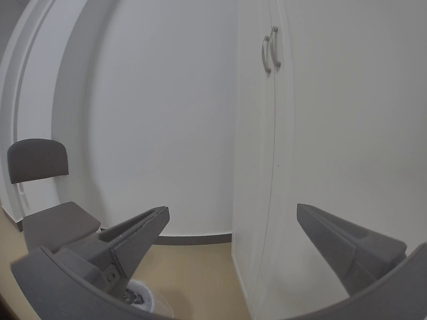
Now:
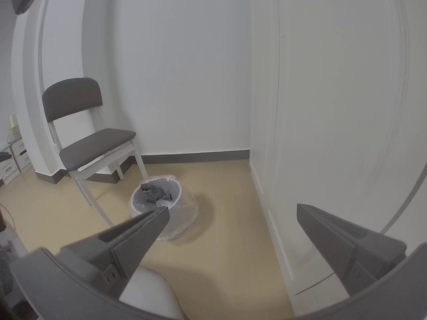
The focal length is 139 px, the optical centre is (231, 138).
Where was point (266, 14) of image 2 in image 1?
[254, 112]
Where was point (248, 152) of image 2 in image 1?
[230, 236]
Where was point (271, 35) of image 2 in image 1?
[259, 144]
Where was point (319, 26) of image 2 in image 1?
[343, 203]
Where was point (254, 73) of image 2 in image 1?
[237, 169]
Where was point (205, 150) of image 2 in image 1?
[180, 234]
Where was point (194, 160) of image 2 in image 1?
[168, 243]
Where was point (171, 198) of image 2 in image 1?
[143, 301]
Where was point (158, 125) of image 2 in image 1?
[128, 203]
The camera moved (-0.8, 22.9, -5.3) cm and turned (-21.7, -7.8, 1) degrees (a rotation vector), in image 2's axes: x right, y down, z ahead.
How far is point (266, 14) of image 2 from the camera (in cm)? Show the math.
Match in image 1: (254, 112)
Lens distortion: too large to triangulate
Estimated depth ≈ 40.2 cm
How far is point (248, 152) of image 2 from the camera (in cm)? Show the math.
Match in image 1: (230, 236)
Lens distortion: too large to triangulate
Estimated depth ≈ 117.6 cm
